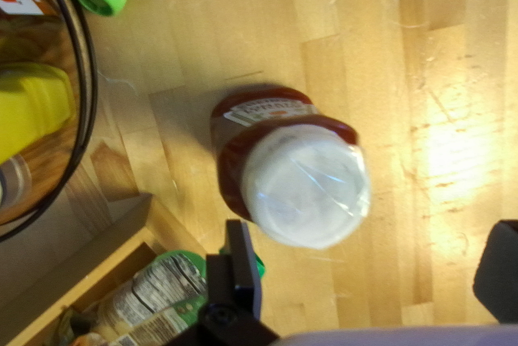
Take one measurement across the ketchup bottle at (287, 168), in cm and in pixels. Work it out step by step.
Physical size: about 7.1 cm
Opposite edges: (218, 179), (362, 158)
Size in pixels = sqrt((362 - 218)^2 + (179 - 158)^2) = 146 px
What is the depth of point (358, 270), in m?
0.36
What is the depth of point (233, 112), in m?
0.26
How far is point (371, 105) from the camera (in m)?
0.31
